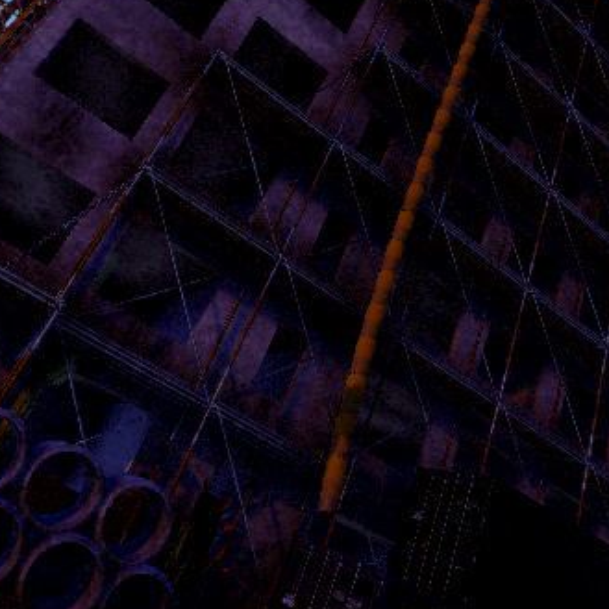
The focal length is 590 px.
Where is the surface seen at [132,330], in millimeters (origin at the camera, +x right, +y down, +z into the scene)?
(-4254, 607, 14437)

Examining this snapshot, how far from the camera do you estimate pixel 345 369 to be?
17.5m

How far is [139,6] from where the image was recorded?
15674 mm

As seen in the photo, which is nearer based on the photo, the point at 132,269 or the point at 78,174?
the point at 78,174

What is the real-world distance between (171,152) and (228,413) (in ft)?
23.3

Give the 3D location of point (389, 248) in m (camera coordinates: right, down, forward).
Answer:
(2.23, -1.52, 15.91)

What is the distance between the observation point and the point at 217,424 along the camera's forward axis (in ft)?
49.2

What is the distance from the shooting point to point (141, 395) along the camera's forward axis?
14358mm

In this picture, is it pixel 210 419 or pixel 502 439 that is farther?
pixel 502 439

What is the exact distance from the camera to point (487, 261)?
1914 centimetres

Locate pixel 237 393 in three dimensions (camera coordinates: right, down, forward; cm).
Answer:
(-178, 226, 1566)

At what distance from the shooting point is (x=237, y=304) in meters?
15.7

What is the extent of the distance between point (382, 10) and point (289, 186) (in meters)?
8.39

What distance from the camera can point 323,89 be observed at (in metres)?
17.6

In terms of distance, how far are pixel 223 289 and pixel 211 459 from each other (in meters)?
4.30

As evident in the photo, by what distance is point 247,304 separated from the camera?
16149 mm

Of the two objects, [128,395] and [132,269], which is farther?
[132,269]

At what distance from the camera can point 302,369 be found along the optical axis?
16.8 metres

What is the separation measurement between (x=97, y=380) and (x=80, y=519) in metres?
5.22

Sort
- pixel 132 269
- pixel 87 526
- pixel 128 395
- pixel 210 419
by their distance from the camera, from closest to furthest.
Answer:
pixel 87 526
pixel 128 395
pixel 210 419
pixel 132 269

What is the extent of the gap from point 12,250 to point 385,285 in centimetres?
910

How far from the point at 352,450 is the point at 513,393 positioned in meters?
8.75

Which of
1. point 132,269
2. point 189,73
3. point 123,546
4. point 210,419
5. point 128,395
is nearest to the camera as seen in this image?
point 123,546
